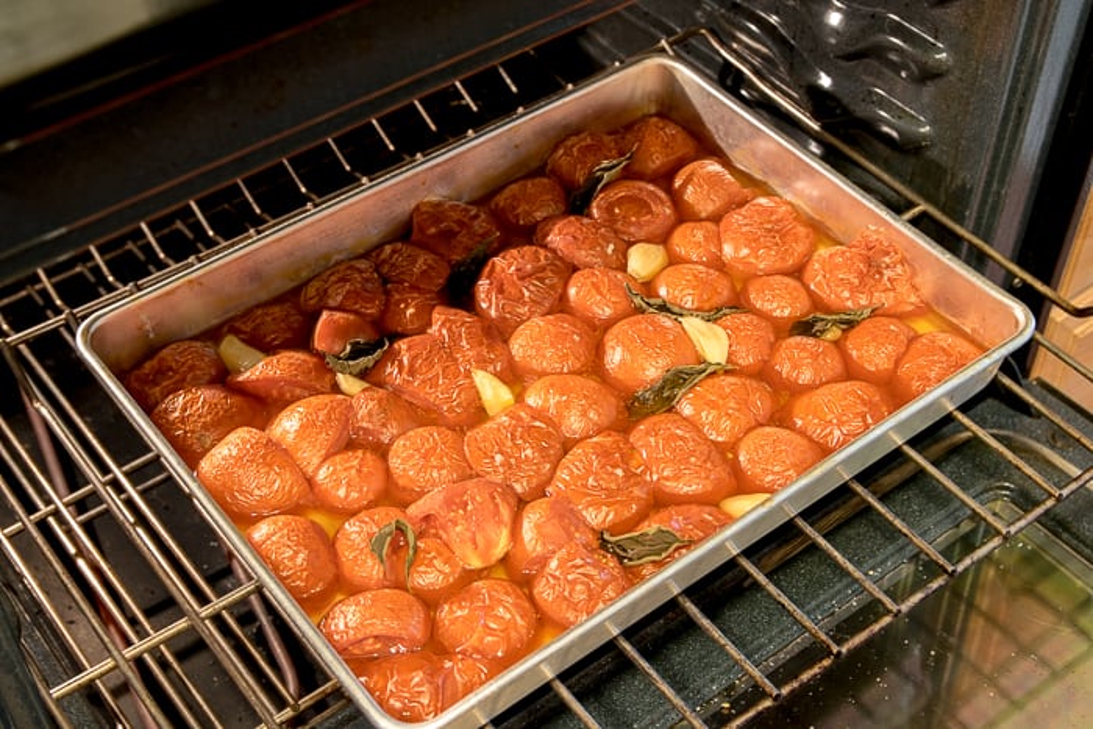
- the shriveled tomato skin seen at [377, 623] tip-to-tip length: 0.046 m
- the shriveled tomato skin seen at [377, 623] or the browned tomato seen at [864, 277] farther away: The browned tomato
- direct distance the browned tomato seen at [864, 277]–the shriveled tomato skin seen at [377, 623]: 0.289 m
- length (the browned tomato seen at [864, 277]): 0.054 m
